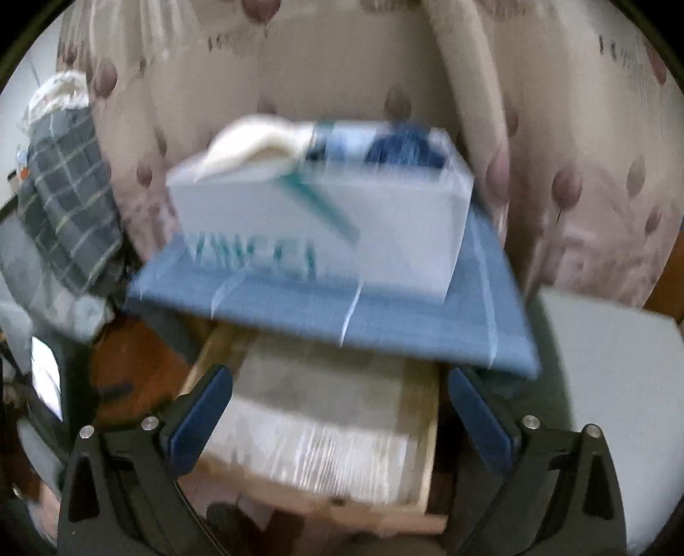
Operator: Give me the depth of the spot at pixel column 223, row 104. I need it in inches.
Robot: 17.7 inches.
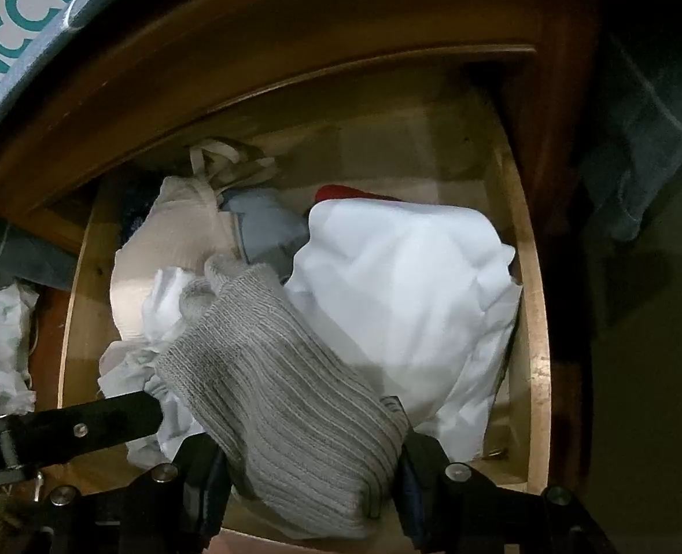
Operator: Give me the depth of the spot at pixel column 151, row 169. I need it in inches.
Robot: 13.0 inches.
